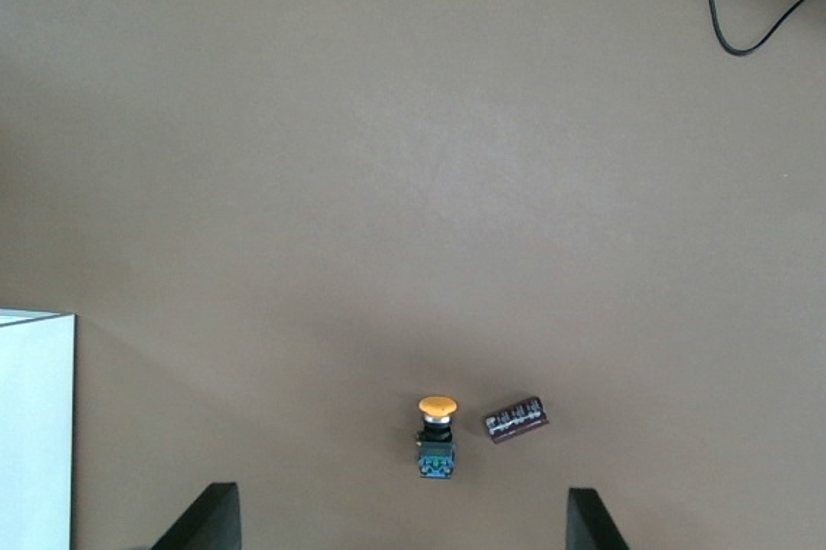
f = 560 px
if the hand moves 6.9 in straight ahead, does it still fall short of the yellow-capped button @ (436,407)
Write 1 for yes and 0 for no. 1
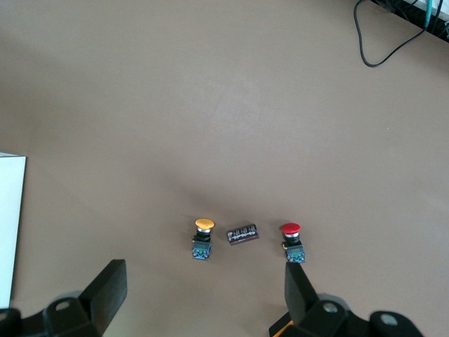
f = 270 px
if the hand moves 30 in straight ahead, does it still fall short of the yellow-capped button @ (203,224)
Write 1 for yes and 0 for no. 0
